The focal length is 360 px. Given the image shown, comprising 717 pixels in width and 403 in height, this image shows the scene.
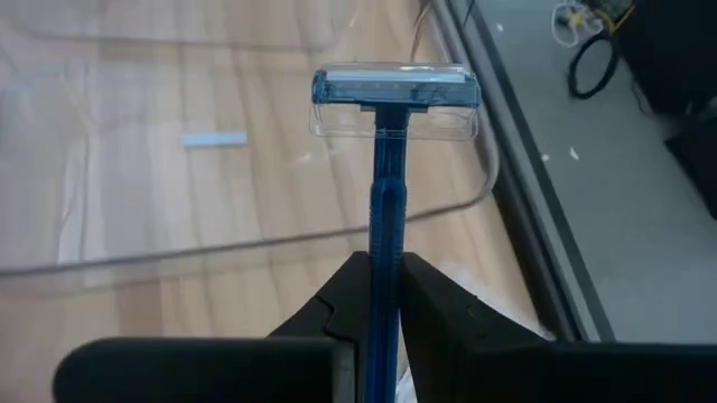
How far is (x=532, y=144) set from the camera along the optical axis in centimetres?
156.0

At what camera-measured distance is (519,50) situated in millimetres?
1779

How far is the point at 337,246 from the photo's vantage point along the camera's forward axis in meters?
0.25

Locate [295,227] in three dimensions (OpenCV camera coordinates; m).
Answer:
(-0.040, 0.015, 0.242)

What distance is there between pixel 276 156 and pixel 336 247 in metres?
0.08

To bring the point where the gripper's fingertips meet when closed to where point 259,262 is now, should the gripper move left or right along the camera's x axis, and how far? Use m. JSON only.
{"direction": "left", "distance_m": 0.070}

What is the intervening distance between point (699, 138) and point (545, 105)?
0.77 metres

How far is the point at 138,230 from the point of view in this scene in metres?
0.21

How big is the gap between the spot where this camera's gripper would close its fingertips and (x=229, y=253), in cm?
14.6

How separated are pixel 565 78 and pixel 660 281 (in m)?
1.02

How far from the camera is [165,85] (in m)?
0.25

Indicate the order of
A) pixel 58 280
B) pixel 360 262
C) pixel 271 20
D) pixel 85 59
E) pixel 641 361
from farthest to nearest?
1. pixel 271 20
2. pixel 85 59
3. pixel 58 280
4. pixel 360 262
5. pixel 641 361

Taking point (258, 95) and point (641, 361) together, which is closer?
point (641, 361)

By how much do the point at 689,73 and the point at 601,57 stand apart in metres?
0.39

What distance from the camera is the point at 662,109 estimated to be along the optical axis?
186.8cm

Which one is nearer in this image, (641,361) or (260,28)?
(641,361)

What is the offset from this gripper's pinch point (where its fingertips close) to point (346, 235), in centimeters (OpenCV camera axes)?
(-1.6, 0.3, 14.2)

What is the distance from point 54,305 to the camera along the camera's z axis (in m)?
0.19

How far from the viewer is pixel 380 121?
0.327 ft

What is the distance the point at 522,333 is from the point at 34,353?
229mm

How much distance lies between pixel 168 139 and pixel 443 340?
0.758 ft

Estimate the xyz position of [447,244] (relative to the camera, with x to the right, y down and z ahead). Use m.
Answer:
(0.070, 0.030, 0.273)

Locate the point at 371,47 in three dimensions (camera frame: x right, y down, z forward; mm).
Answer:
(15, -139, 320)

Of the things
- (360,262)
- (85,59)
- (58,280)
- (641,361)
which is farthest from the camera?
(85,59)

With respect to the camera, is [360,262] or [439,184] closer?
[360,262]

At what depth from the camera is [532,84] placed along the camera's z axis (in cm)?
170.7

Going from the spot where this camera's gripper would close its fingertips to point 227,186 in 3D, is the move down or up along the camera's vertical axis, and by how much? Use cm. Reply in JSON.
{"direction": "up", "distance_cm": 3.1}
